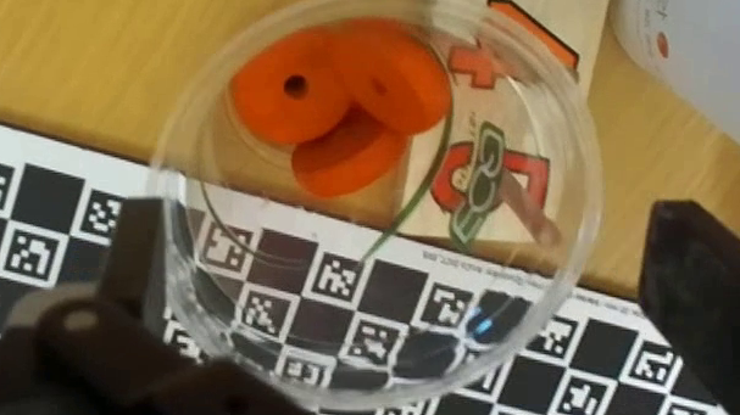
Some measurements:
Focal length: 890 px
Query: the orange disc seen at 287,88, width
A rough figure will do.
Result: About 3 cm.
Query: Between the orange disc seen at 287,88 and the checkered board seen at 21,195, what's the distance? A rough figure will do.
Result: About 9 cm.
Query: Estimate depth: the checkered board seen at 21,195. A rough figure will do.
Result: About 29 cm.
